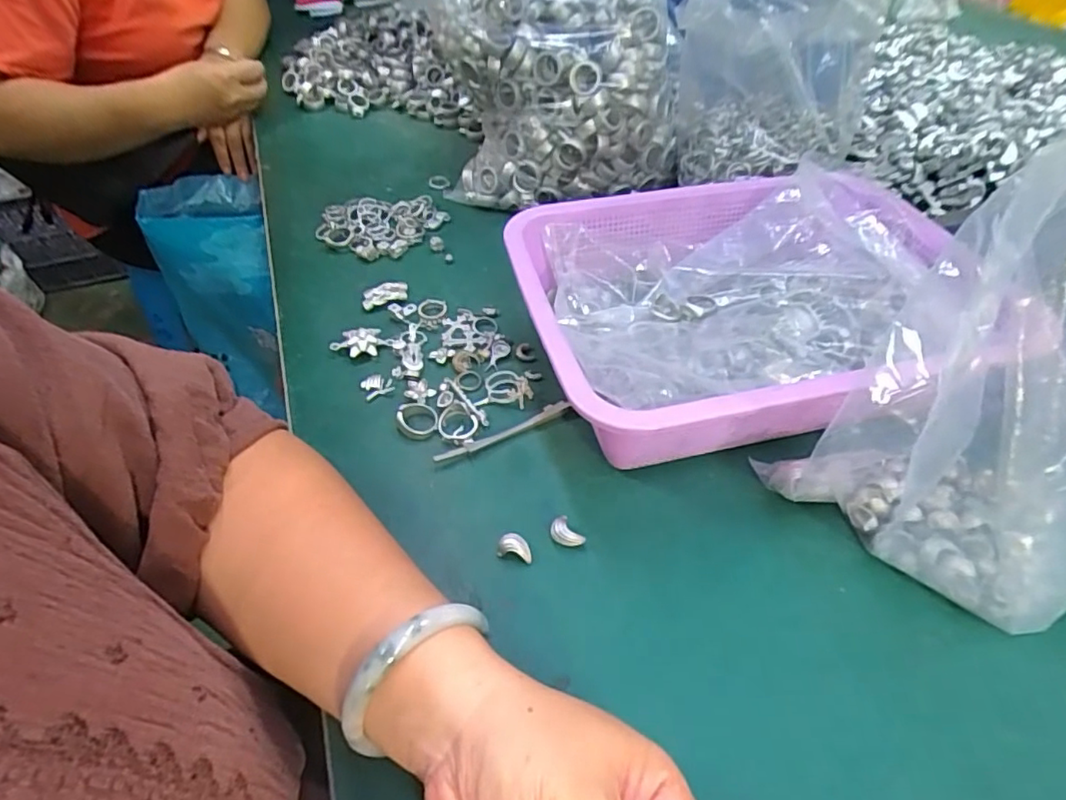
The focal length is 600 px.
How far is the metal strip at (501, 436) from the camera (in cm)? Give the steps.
Edges: (437, 463), (569, 405)
Physical size: about 9.5 cm
Apparent size = sqrt((569 - 437)^2 + (463 - 405)^2) = 144 px
Depth = focal length * physical size / apparent size = 600 * 9.5 / 144 = 39.6 cm
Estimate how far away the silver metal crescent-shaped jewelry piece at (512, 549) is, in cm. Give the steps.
Edges: (497, 548), (530, 548)
Physical size: about 1.8 cm
Apparent size = 530 - 497 = 33 px
Depth = focal length * physical size / apparent size = 600 * 1.8 / 33 = 32.7 cm
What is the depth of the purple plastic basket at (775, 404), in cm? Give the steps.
Edges: (526, 309), (950, 237)
Physical size: about 29.3 cm
Apparent size = sqrt((950 - 526)^2 + (309 - 237)^2) = 430 px
Depth = focal length * physical size / apparent size = 600 * 29.3 / 430 = 40.9 cm
